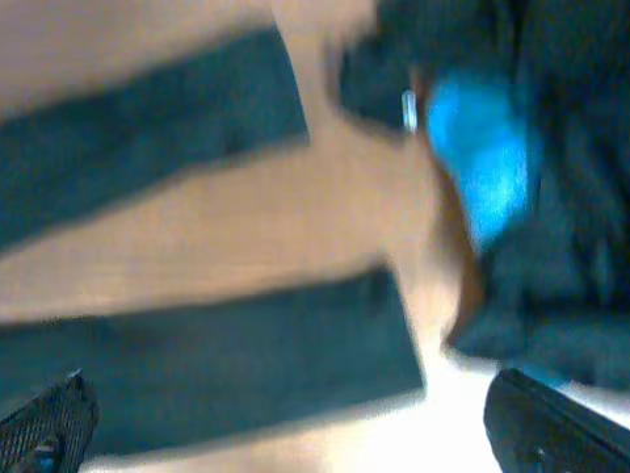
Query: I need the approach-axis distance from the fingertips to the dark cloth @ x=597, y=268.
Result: 0.244 meters
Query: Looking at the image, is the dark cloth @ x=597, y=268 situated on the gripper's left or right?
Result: right
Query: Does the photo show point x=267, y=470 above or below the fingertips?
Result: below
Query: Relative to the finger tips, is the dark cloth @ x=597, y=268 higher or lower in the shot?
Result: higher
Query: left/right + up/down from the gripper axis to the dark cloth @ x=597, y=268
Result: 0.260 meters to the right, then 0.103 meters down
